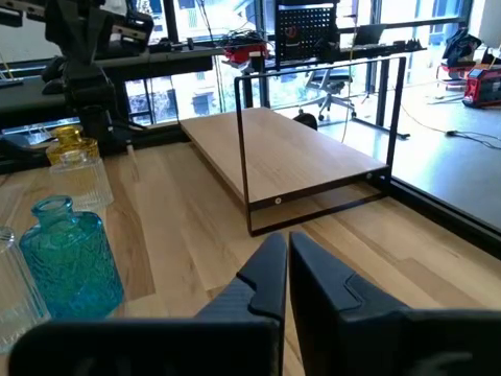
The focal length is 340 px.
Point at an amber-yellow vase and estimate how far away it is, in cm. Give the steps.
Position in the image: (70, 142)
Edges: (49, 146), (93, 139)
Span in pixels = sqrt((93 - 49)^2 + (146 - 139)^2) = 45 px
Real span: about 6.6 cm
Depth = focal length * real span / span in pixels = 340 * 6.6 / 45 = 49.9 cm
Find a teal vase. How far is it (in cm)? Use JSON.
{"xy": [65, 247], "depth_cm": 26.3}
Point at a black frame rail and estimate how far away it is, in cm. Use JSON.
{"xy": [378, 175], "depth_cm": 44.9}
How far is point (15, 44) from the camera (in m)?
2.460
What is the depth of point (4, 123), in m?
0.921
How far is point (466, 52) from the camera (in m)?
4.409
